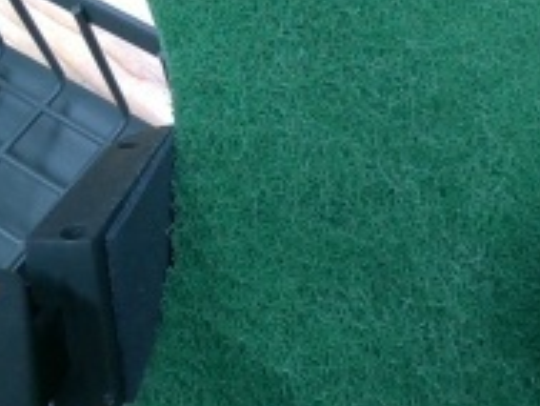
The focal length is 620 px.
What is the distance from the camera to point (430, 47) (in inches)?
3.26

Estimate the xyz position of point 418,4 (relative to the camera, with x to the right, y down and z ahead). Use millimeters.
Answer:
(21, -28, 84)

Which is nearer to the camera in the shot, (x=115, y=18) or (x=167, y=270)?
(x=167, y=270)

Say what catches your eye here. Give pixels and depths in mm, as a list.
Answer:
- green scouring sponge (364,224): 80 mm

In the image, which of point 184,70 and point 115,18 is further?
point 115,18

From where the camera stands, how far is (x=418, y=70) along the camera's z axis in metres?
0.082

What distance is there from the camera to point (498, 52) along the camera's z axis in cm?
8.3

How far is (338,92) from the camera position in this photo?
0.270 ft

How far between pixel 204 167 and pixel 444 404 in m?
0.043

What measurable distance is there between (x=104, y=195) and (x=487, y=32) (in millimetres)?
56

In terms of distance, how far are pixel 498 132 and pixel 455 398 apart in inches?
1.35

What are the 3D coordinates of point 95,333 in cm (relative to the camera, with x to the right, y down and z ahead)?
(-1.9, 1.4, 7.0)

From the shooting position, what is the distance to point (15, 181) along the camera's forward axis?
20.5 cm

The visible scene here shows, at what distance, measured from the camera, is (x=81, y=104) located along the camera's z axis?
0.704 feet

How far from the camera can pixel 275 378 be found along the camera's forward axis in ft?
0.256

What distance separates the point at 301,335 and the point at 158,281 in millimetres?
20

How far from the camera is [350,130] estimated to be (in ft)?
0.267
